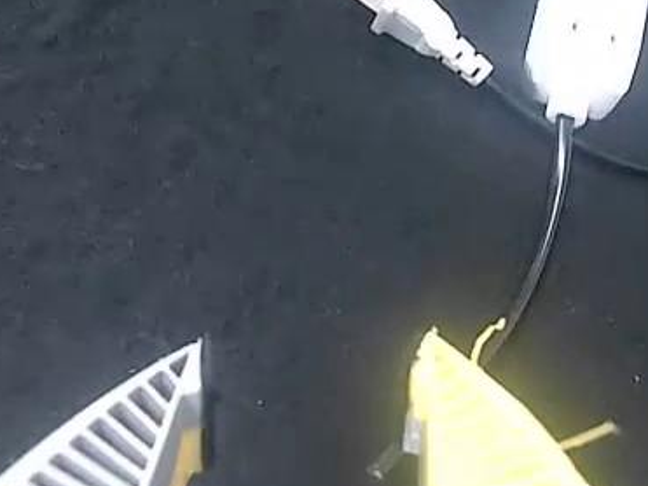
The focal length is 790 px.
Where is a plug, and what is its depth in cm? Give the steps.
Pixel: (409, 11)
Opposite edges: (393, 38), (436, 2)
Size in the image = √((436 − 393)² + (38 − 2)²) = 56 px
True size ≈ 1.7 cm
Distance = focal length × true size ÷ size in the image = 790 × 1.7 ÷ 56 = 24.0 cm
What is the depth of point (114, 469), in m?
0.098
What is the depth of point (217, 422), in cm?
20.0
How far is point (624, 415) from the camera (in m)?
0.212
